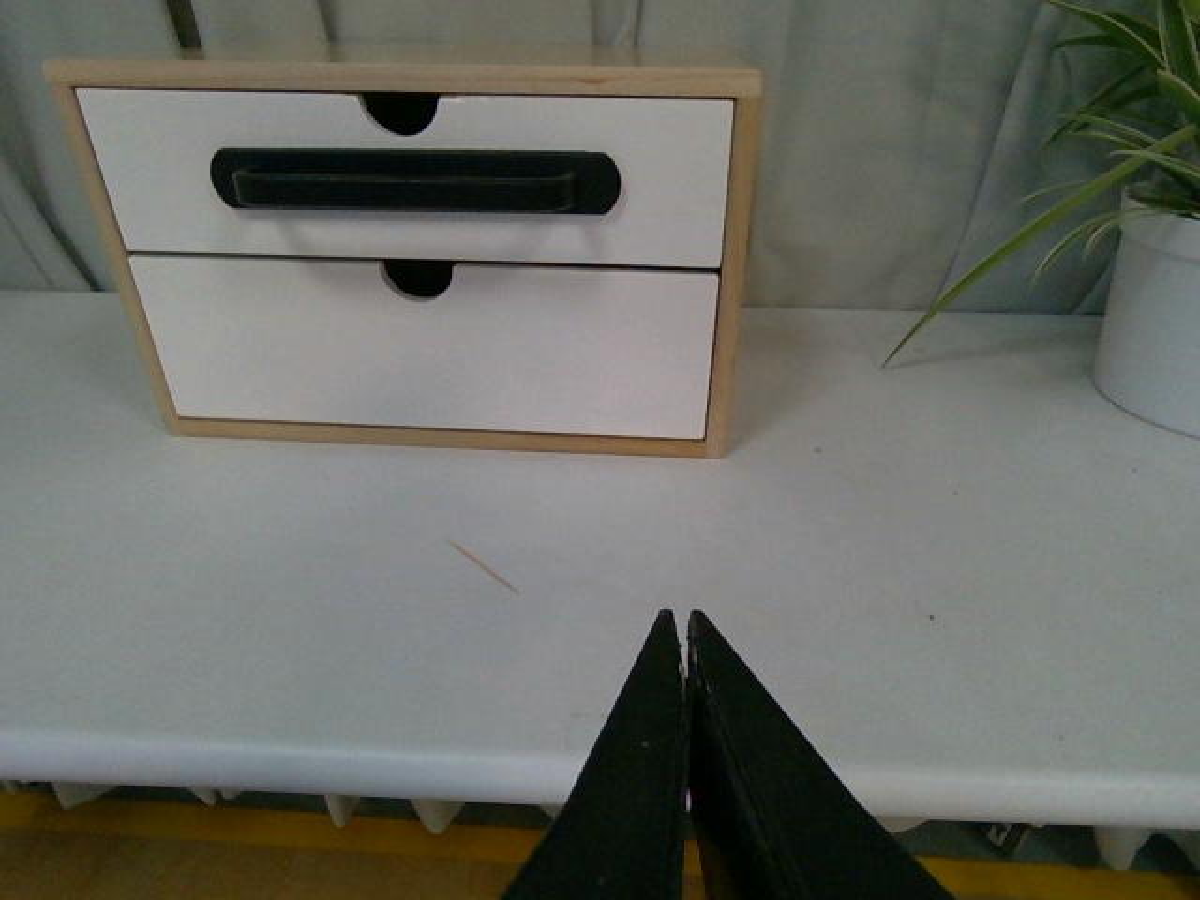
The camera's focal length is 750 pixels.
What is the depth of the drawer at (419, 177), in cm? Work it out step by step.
Physical size ≈ 31.7 cm
Edge pixels: (102, 172), (726, 183)
Size in the image = sqrt((726 - 102)^2 + (183 - 172)^2) = 624 px
Distance = focal length * physical size / size in the image = 750 * 31.7 / 624 = 38.1 cm
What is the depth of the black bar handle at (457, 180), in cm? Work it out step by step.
Physical size ≈ 20.2 cm
Edge pixels: (212, 179), (619, 182)
Size in the image = sqrt((619 - 212)^2 + (182 - 179)^2) = 407 px
Distance = focal length * physical size / size in the image = 750 * 20.2 / 407 = 37.2 cm
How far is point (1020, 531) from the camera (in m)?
0.394
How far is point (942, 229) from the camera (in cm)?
61.5
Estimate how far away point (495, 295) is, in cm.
39.8
